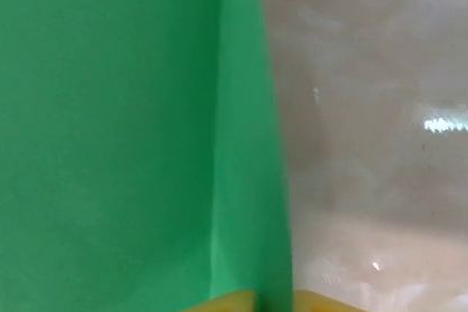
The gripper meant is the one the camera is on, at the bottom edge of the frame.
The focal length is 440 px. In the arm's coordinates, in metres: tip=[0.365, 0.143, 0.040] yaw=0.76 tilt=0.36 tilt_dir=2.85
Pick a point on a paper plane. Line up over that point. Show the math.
Paper plane: at (80, 152)
Spot straight below the gripper: (273, 310)
Gap right in the picture ~ -0.045 m
Gap up in the picture ~ 0.033 m
Picture right, in the arm's axes = (cos(yaw), sin(yaw)) = (cos(0.76), sin(0.76)) = (0.725, 0.689)
Picture up, in the arm's axes = (-sin(yaw), cos(yaw)) = (-0.689, 0.725)
Move = gap right * picture right + gap up * picture up = -0.045 * (0.725, 0.689) + 0.033 * (-0.689, 0.725) = (-0.055, -0.007) m
Target = tip + move = (0.365, 0.143) + (-0.055, -0.007) = (0.310, 0.136) m
Length of the move = sqrt((-0.055)**2 + (-0.007)**2) = 0.055 m
Already lined up (within 0.02 m)? 0.055 >= 0.02, so no
